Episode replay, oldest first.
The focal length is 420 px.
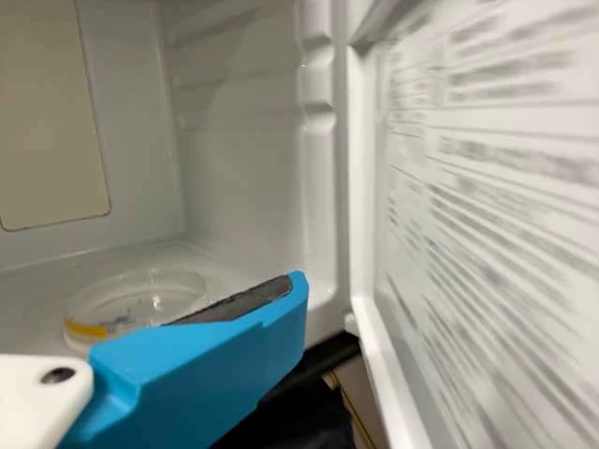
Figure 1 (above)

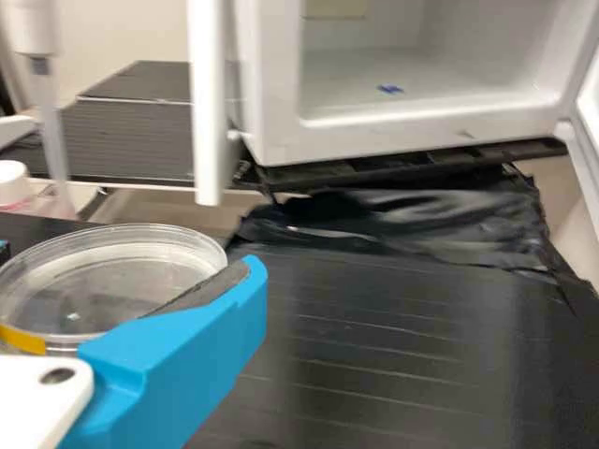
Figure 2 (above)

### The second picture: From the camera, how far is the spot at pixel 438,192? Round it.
17 in

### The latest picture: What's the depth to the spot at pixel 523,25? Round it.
16 in

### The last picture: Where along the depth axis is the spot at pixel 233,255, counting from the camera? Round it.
15 in

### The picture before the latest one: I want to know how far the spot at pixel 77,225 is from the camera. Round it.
15 in

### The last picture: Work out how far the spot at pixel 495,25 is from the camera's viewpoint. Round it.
17 in

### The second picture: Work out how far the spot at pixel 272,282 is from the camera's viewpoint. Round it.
14 in

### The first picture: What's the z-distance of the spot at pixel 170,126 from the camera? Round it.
16 in

